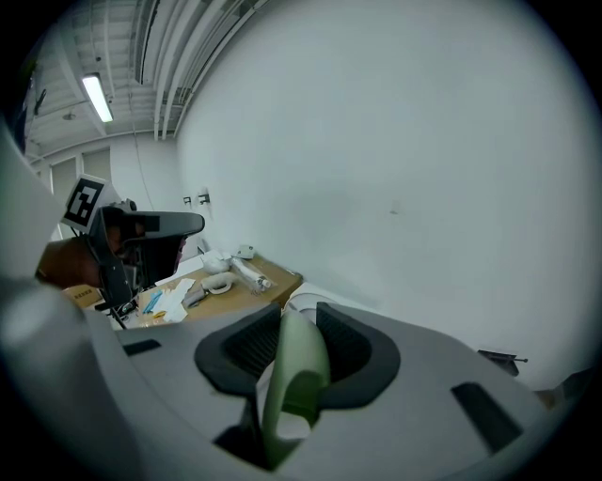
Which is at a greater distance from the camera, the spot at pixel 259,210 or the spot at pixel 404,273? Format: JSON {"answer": "spot at pixel 259,210"}
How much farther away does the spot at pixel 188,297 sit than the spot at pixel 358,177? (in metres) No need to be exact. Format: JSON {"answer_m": 0.14}
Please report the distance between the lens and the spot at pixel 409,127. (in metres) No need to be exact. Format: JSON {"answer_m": 0.29}
